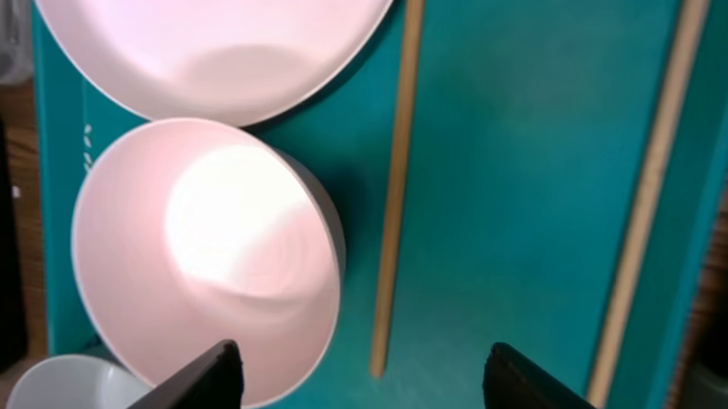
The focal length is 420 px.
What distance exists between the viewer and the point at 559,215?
176 millimetres

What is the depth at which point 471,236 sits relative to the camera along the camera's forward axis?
186mm

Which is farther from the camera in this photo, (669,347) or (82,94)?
(82,94)

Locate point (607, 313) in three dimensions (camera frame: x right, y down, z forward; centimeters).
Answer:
(10.2, 4.6, 17.7)

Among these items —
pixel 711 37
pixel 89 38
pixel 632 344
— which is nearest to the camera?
pixel 711 37

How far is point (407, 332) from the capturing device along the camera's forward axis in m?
0.200

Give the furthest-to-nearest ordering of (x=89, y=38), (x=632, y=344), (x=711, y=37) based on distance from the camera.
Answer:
(x=89, y=38), (x=632, y=344), (x=711, y=37)

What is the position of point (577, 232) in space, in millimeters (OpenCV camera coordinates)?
(89, 12, 176)

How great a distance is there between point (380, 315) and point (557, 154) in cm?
10.6

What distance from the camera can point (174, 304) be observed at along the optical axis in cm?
20.8

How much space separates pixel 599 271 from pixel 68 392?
0.950 feet

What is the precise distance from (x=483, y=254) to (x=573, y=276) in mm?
38

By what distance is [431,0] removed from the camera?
0.176 metres

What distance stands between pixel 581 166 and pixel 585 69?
0.124ft

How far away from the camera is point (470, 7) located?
0.566ft

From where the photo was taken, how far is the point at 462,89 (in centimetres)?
17.8

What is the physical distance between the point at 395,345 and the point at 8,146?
250 millimetres

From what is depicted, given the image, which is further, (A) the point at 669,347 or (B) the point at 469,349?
(B) the point at 469,349

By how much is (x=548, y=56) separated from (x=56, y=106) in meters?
0.242

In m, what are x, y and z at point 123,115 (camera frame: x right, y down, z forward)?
(-0.127, -0.047, 0.222)

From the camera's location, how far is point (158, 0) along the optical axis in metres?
0.203

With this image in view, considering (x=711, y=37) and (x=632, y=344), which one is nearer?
(x=711, y=37)

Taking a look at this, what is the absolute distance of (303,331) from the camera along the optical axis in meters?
0.196
